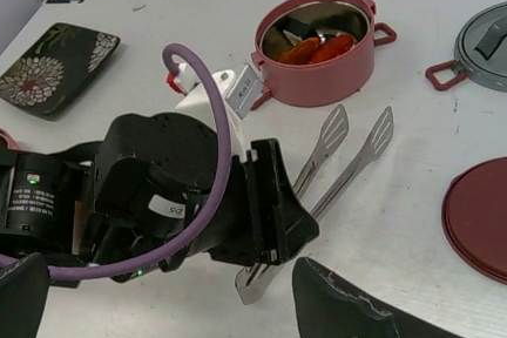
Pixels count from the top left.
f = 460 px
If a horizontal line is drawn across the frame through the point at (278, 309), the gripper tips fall above it.
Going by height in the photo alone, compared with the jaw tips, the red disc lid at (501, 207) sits higher.
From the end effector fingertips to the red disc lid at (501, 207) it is 0.410 meters.
